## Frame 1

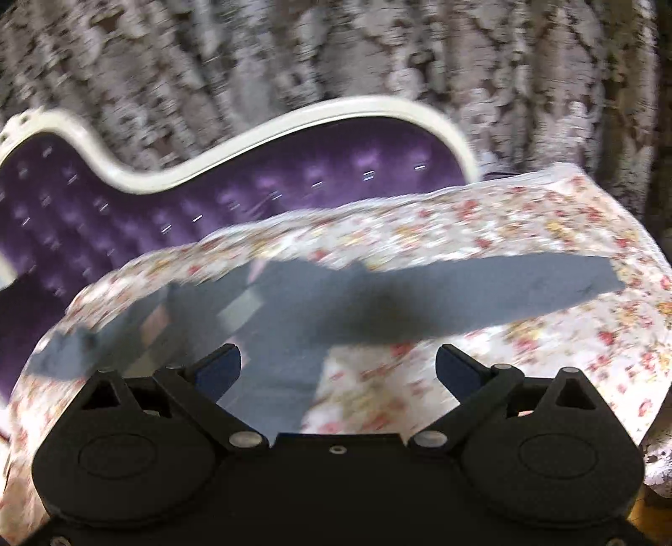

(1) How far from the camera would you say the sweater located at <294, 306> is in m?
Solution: 0.379
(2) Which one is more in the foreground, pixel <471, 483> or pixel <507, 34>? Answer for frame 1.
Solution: pixel <471, 483>
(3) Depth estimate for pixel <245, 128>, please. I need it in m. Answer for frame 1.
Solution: 0.545
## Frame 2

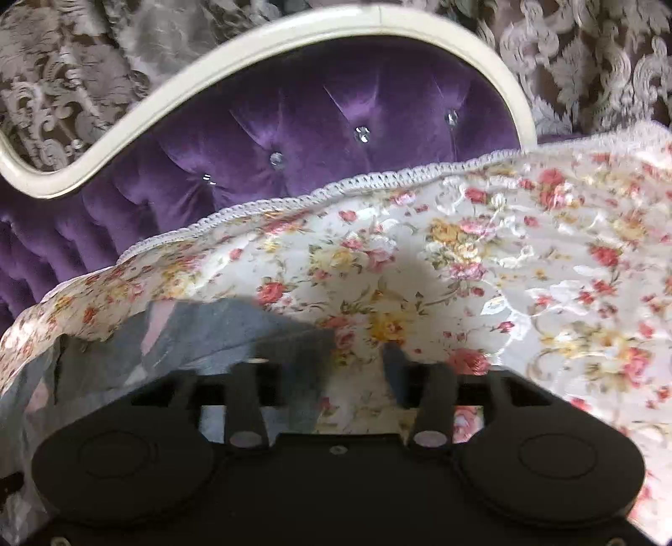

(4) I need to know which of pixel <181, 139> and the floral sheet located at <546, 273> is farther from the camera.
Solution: pixel <181, 139>
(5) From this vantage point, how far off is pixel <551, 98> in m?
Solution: 0.295
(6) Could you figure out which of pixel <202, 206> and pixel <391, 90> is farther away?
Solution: pixel <202, 206>
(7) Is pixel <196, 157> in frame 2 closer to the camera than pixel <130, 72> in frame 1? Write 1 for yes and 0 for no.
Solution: 1
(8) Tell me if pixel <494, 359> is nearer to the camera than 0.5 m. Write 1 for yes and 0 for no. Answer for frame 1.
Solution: 1
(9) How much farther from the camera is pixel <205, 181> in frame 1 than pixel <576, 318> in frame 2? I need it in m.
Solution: 0.439
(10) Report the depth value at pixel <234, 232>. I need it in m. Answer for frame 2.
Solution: 0.298
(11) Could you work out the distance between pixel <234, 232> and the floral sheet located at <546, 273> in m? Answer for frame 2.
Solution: 0.272
